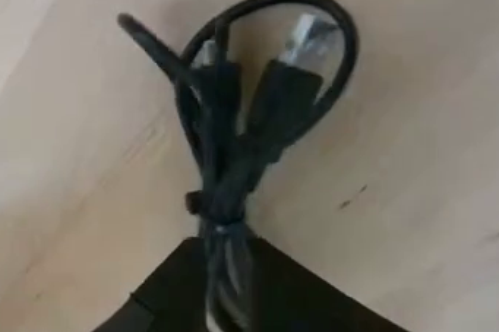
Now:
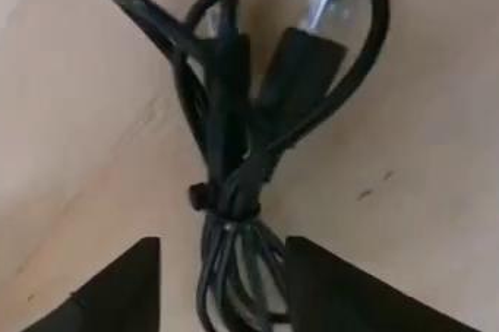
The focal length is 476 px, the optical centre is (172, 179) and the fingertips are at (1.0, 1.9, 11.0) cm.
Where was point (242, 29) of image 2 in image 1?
[233, 59]
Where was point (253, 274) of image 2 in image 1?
[240, 274]
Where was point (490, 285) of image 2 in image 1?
[454, 289]
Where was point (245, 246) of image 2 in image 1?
[234, 249]
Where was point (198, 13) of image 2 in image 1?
[195, 47]
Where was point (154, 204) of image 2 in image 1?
[156, 208]
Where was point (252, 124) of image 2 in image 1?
[239, 140]
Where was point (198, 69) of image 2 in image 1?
[196, 93]
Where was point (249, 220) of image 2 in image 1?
[236, 224]
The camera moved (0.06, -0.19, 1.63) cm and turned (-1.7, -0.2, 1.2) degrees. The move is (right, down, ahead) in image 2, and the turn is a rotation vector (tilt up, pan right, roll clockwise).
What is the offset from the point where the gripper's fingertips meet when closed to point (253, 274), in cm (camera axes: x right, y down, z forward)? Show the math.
In image 1: (240, 274)
Lens distortion: small
With the camera's turn undone = (240, 274) rotated by (1.7, 0.2, -1.2) degrees = (243, 258)
Shift in y = 258 − 274 = -16 px
Pixels from centre = 258 − 179 = 79 px
Depth = (focal length × move down − pixels from centre × move ahead) / shift = (476 × (-0.19) − 79 × 1.63) / (-16) = (-90.44 − 128.77) / (-16) = -219.21 / (-16) = 13.7 cm
Right of the camera = (x − centre x) × depth / focal length = (253 − 172) × 13.7 / 476 = 2.3 cm
Down from the camera = (y − centre y) × depth / focal length = (274 − 179) × 13.7 / 476 = 2.7 cm
Offset = (right, down, depth) − fingertips = (2.3, 2.7, 13.7) − (1.0, 1.9, 11.0) = (1.3, 0.8, 2.7) cm
Would closing now pinch that exact spot? no
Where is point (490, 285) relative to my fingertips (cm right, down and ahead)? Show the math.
In image 1: (454, 289)
Lens distortion: small
With the camera's turn undone = (454, 289) rotated by (1.7, 0.2, -1.2) degrees = (457, 269)
Shift in x = 457 − 490 = -33 px
Pixels from centre = 457 − 172 = 285 px
Depth = (focal length × move right − pixels from centre × move ahead) / shift = (476 × 0.06 − 285 × 1.63) / (-33) = (28.56 − 464.55) / (-33) = -435.99 / (-33) = 13.2 cm
Right of the camera ≈ 9.0 cm
Down from the camera ≈ 3.0 cm
Offset = (right, down, depth) − fingertips = (9.0, 3.0, 13.2) − (1.0, 1.9, 11.0) = (8.0, 1.1, 2.2) cm
Would closing now pinch that exact spot? no
